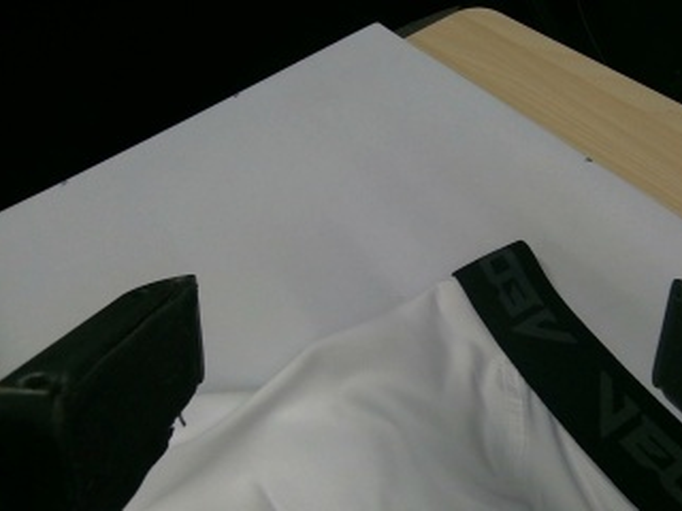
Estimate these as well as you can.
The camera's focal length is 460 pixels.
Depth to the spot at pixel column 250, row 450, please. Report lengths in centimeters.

18.6 cm

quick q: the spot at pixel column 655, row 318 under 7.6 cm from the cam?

nope

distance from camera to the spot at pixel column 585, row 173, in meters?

0.233 m

